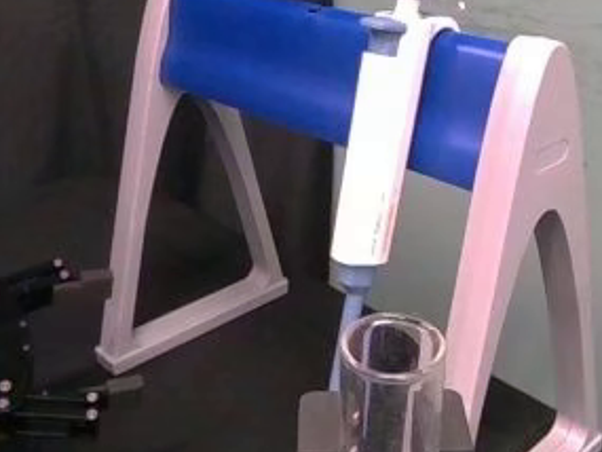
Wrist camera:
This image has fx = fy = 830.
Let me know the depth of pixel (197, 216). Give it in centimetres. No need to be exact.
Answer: 86 cm.
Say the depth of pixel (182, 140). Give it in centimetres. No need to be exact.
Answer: 102 cm.
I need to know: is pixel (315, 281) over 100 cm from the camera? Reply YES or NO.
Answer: NO.
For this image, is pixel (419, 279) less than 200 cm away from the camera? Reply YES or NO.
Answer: YES.
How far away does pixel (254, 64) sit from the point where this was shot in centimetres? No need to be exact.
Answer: 49 cm.
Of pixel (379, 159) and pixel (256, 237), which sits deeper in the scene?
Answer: Pixel (256, 237).
